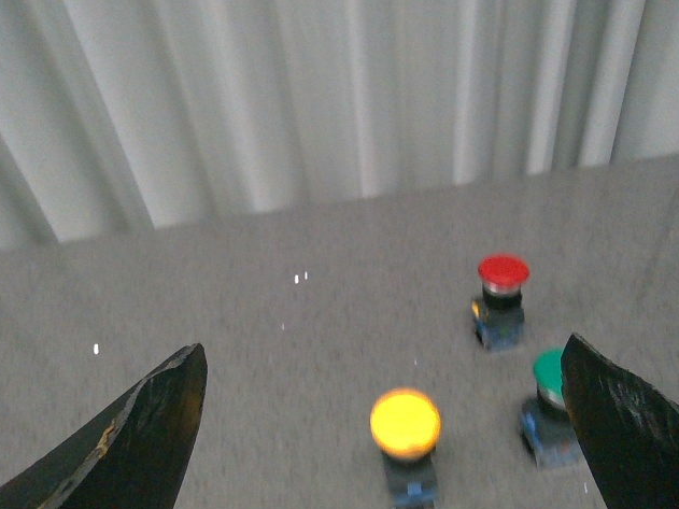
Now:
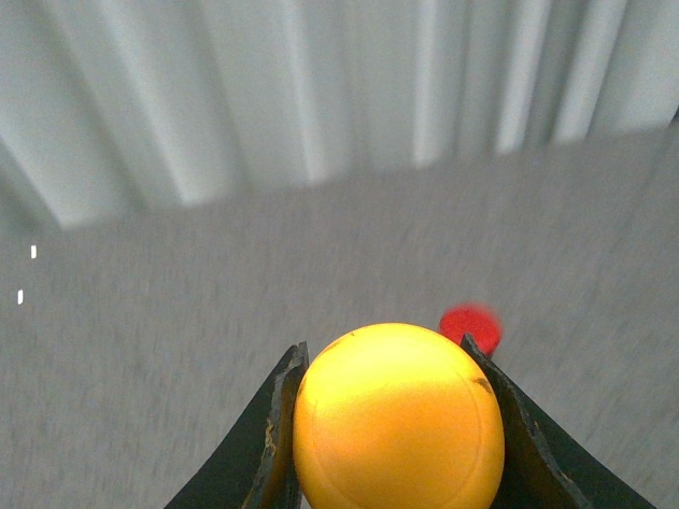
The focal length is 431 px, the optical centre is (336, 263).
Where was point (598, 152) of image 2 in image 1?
[622, 172]
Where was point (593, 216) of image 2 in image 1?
[616, 218]
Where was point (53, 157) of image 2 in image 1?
[157, 168]
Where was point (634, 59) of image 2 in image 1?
[649, 94]
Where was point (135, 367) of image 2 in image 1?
[220, 321]
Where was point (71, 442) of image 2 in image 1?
hidden
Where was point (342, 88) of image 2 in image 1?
[394, 116]
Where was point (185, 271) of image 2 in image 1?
[259, 257]
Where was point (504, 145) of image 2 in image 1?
[534, 169]
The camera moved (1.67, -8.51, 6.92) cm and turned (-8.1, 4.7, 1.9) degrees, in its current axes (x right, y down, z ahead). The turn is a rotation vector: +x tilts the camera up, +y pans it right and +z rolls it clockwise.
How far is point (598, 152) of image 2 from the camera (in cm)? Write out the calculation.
In image 1: (622, 172)
Lens distortion: small
Corrected for the turn = (622, 172) rotated by (8.1, -4.7, -1.9) degrees = (580, 103)
Parallax in y = 103 − 152 = -49 px
Pixels from centre = 103 − 263 = -160 px
Depth = (focal length × move down − pixels from centre × move ahead) / parallax = (431 × (-8.51) − (-160) × 6.92) / (-49) = (-3667.81 − (-1107.2)) / (-49) = -2560.61 / (-49) = 52.3 cm
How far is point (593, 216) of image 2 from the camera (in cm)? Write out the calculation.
In image 1: (616, 218)
Lens distortion: small
Corrected for the turn = (616, 218) rotated by (8.1, -4.7, -1.9) degrees = (572, 150)
Parallax in y = 150 − 216 = -66 px
Pixels from centre = 150 − 263 = -113 px
Depth = (focal length × move down − pixels from centre × move ahead) / parallax = (431 × (-8.51) − (-113) × 6.92) / (-66) = (-3667.81 − (-781.96)) / (-66) = -2885.85 / (-66) = 43.7 cm
